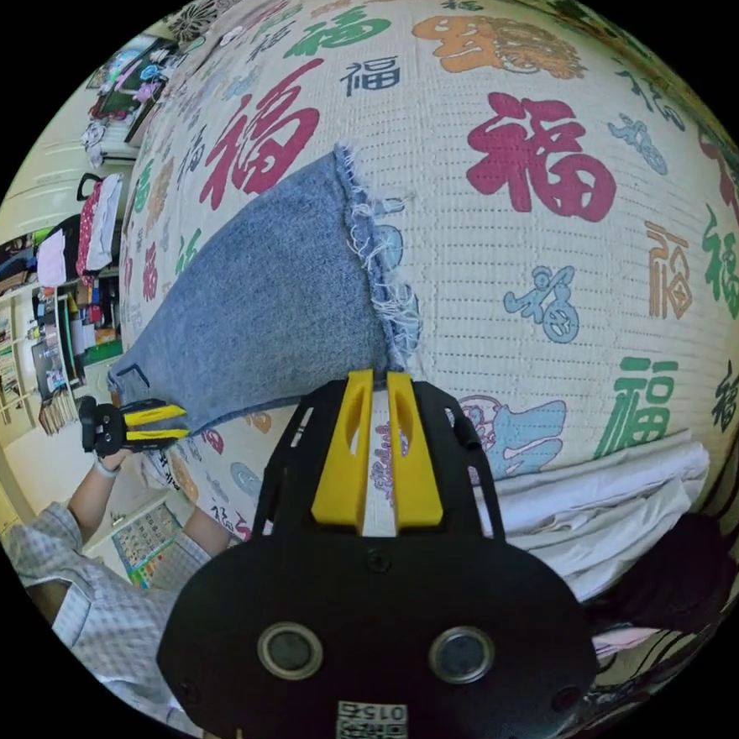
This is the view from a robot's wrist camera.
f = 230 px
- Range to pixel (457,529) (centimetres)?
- 5.2 cm from the camera.
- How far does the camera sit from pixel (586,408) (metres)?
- Approximately 0.136 m.
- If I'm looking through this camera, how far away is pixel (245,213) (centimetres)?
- I'd estimate 19.7 cm.
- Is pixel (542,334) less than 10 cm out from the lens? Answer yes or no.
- no
